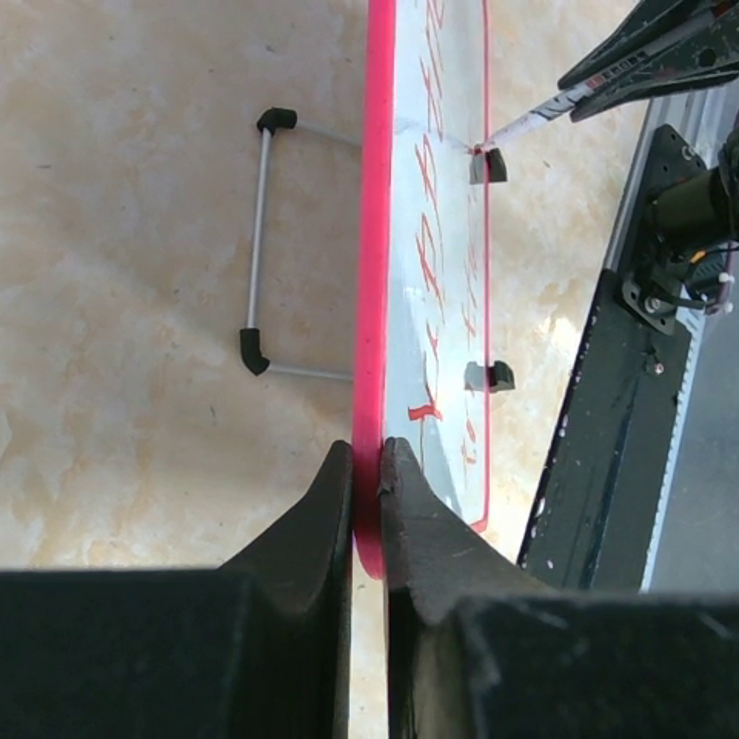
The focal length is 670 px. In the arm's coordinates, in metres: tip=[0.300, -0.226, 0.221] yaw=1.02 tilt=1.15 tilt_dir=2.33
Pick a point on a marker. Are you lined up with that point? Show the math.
Marker: pixel (562, 103)
Spot straight below the gripper: (157, 487)
Offset right in the image ~ 0.161 m
Offset up in the image ~ 0.193 m
Image right, in the arm's axes = (cos(yaw), sin(yaw)) = (cos(1.02), sin(1.02)) = (0.523, 0.852)
Image up, in the arm's axes = (-sin(yaw), cos(yaw)) = (-0.852, 0.523)
Move = offset right * image right + offset up * image up = 0.161 * (0.523, 0.852) + 0.193 * (-0.852, 0.523) = (-0.080, 0.238) m
New position = tip + move = (0.300, -0.226) + (-0.080, 0.238) = (0.220, 0.012) m
Distance to move = sqrt((-0.080)**2 + 0.238**2) = 0.251 m
Lined up (within 0.02 m)? 0.251 >= 0.02, so no
